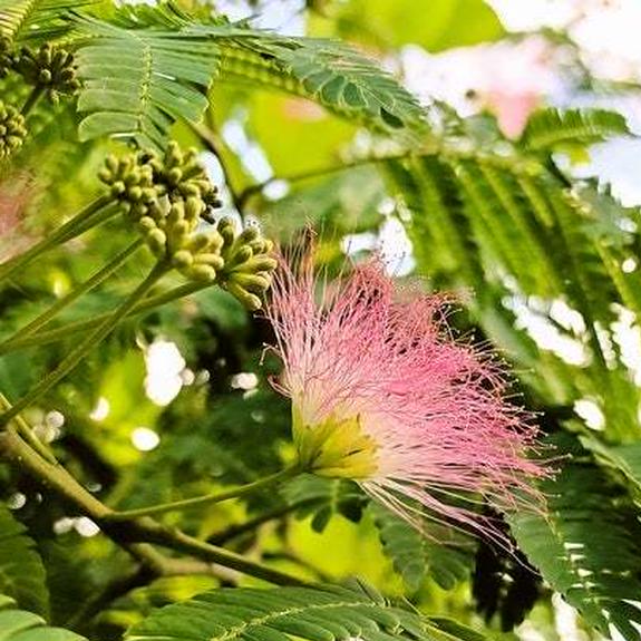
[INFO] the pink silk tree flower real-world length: 5 cm.
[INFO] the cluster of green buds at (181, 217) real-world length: 3 cm.
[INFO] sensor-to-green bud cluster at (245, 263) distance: 30 cm.
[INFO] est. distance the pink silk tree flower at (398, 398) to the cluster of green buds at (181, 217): 7 cm.
